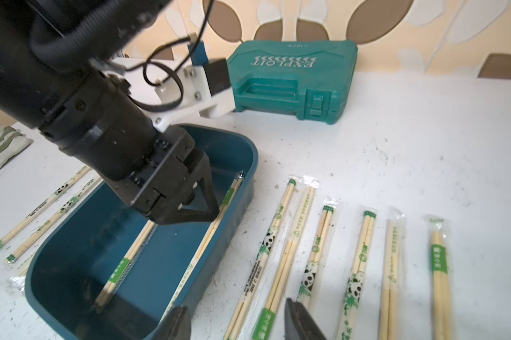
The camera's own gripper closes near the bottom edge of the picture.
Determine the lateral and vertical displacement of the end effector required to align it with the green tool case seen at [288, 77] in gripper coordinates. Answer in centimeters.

right: 9.1 cm and up: 8.5 cm

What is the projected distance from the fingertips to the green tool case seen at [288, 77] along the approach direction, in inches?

14.1 in

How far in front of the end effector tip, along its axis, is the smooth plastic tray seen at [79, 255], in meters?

0.138 m

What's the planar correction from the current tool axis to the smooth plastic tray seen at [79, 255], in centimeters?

left: 18.2 cm and down: 8.9 cm

